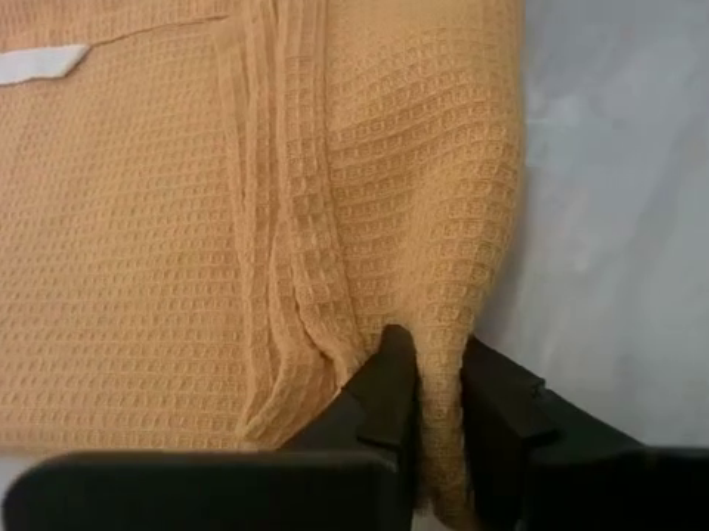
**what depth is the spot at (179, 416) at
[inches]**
4.9 inches.

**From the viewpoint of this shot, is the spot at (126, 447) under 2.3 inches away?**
Nope.

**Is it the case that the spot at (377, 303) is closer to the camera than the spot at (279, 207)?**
Yep.

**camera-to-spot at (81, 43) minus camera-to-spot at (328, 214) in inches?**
2.6 inches.

